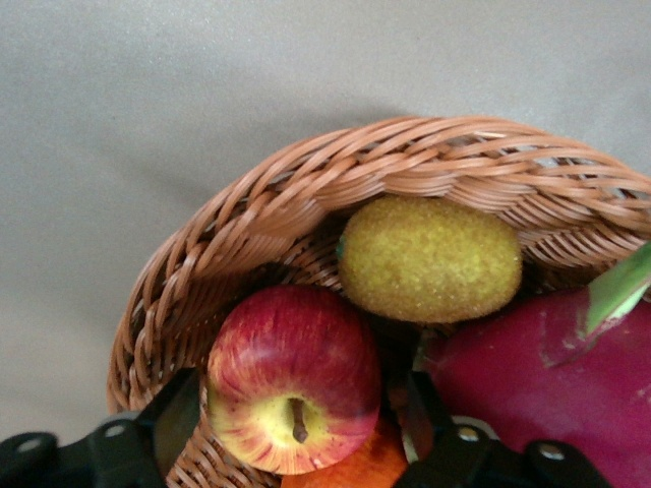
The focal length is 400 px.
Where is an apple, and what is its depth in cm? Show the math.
Position in the image: (295, 388)
Endpoints: (210, 379), (380, 379)
Apparent size = 380 - 210 = 170 px
Real size ≈ 6.1 cm
Depth = focal length × real size / apparent size = 400 × 6.1 / 170 = 14.4 cm
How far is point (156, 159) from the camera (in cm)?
18.5
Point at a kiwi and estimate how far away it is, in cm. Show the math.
Position in the image: (423, 259)
Endpoints: (337, 255), (521, 266)
Apparent size = √((521 - 337)² + (266 - 255)²) = 184 px
Real size ≈ 6.3 cm
Depth = focal length × real size / apparent size = 400 × 6.3 / 184 = 13.7 cm
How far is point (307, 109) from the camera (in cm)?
17.8
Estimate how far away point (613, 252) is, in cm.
14.2
